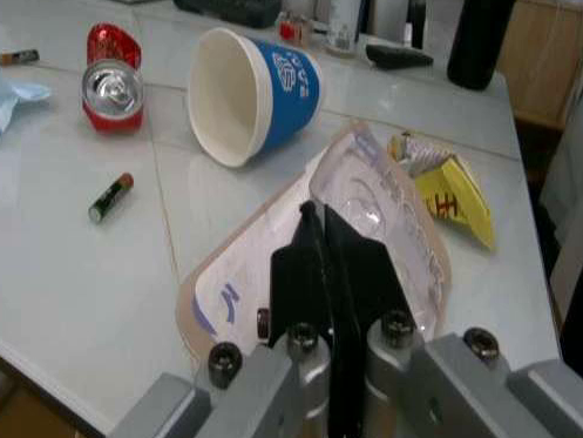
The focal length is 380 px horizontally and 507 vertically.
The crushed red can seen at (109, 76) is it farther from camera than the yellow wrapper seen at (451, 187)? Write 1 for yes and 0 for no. 1
